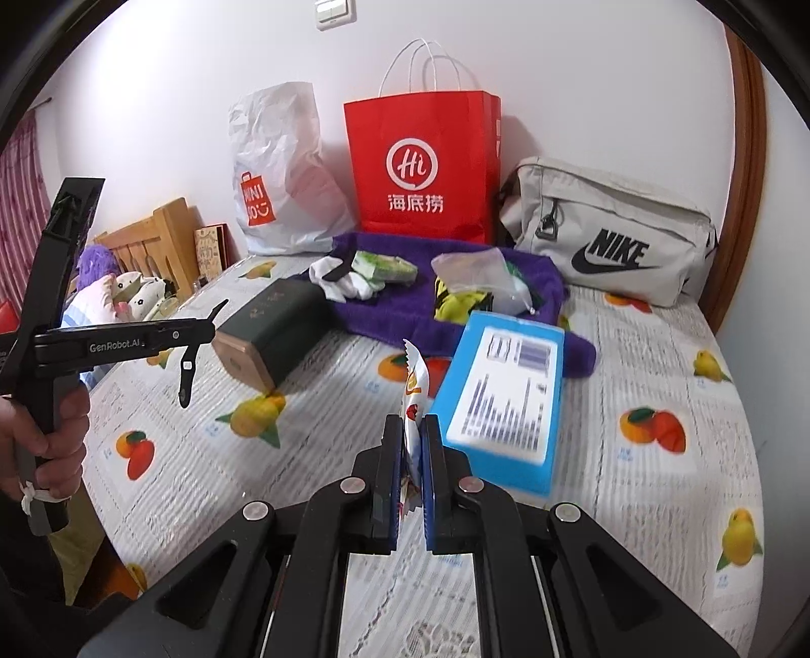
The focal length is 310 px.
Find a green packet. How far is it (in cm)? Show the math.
Location: (375, 265)
Endpoints: (352, 262), (417, 273)
Size in pixels = sqrt((417 - 352)^2 + (273 - 262)^2) = 66 px
True size ≈ 8.8 cm
Depth = focal length * true size / size in pixels = 310 * 8.8 / 66 = 41.3 cm
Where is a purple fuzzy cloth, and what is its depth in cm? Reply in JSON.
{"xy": [400, 314], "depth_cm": 32.3}
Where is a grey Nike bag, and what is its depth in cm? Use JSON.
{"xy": [611, 232], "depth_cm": 35.3}
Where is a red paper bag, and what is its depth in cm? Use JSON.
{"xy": [426, 152], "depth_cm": 40.3}
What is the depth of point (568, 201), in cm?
37.1
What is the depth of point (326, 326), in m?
0.359
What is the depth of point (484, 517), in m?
0.060
